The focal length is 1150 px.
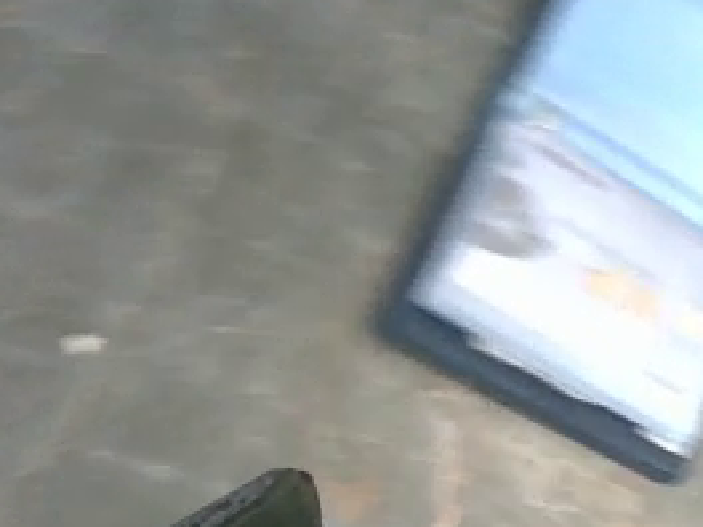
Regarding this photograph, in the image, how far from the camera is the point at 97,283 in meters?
0.314

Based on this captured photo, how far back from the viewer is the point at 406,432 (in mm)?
324

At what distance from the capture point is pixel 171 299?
0.317 m

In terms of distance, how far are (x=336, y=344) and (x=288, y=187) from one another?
1.74 inches

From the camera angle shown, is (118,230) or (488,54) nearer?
(118,230)

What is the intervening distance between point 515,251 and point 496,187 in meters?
0.019

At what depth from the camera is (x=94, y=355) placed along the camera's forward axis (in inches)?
12.25

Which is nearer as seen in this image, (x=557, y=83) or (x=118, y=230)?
(x=118, y=230)

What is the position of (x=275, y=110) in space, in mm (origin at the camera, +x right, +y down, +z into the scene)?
(-18, -41, 331)

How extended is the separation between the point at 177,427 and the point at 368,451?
0.162ft

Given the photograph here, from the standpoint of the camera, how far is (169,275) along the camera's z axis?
0.318 metres

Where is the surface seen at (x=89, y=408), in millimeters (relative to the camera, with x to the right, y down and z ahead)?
(-62, 36, 308)

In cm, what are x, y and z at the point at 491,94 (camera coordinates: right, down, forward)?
(4.2, -5.0, 34.5)

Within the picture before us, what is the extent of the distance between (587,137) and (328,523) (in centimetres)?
13.3

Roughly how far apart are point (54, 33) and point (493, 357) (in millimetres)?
139

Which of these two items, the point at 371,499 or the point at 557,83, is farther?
the point at 557,83

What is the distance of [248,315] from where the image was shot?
0.320 metres

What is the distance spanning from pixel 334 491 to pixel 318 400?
2.5 centimetres

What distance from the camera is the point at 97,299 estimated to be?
0.313 m

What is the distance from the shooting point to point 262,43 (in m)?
0.333

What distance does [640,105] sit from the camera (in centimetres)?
34.4
